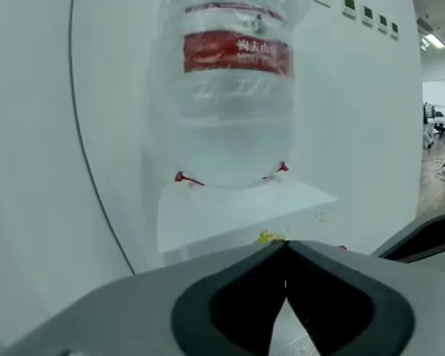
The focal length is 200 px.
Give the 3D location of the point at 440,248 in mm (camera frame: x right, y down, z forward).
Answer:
(117, 48, 68)

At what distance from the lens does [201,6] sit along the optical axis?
8.95 inches

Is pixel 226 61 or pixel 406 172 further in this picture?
pixel 406 172

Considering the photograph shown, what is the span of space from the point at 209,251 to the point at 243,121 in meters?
0.185

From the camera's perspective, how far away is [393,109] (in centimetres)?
70.0

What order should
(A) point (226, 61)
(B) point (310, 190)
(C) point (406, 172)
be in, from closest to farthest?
(A) point (226, 61)
(B) point (310, 190)
(C) point (406, 172)

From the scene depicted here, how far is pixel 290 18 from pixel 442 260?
407 millimetres

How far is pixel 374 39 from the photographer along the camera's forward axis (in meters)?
0.581

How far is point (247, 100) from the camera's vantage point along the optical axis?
0.266 meters

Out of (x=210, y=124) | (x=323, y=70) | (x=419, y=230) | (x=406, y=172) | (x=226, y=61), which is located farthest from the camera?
(x=406, y=172)

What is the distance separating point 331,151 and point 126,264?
0.733m

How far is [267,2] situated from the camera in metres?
0.228

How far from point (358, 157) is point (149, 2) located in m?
0.891

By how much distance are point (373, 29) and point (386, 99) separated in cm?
35.0

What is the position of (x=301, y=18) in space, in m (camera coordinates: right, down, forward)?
(0.148, -0.337, 0.313)

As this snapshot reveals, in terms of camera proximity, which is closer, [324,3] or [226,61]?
[226,61]

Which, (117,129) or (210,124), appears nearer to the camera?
(210,124)

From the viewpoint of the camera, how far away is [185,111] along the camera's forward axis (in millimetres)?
280

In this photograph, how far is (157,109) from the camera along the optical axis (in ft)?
1.005

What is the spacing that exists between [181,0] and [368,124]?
81.2cm

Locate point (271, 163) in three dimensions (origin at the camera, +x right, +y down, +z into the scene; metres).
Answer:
(0.088, -0.026, 0.355)

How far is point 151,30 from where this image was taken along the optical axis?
406 millimetres

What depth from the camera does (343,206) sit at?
28.08 inches
